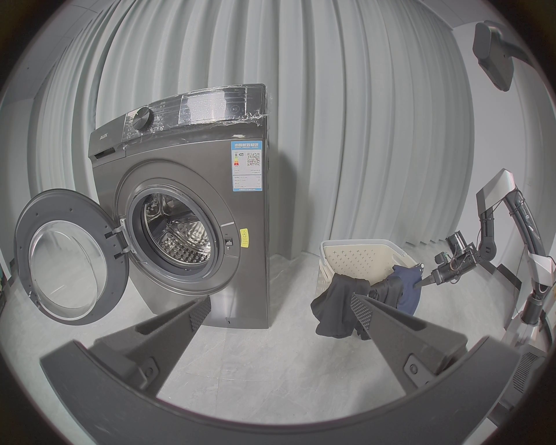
> depth of the navy printed garment @ column 407, row 283
[mm] Format: JSON
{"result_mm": 389}
> Tell me the distance from the viewpoint to the spot at column 169, row 259. [mm] Format: JSON
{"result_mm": 489}
> Which is closer: the cream laundry basket @ column 365, row 245, the spot at column 211, row 224? Format: JSON
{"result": "spot at column 211, row 224"}
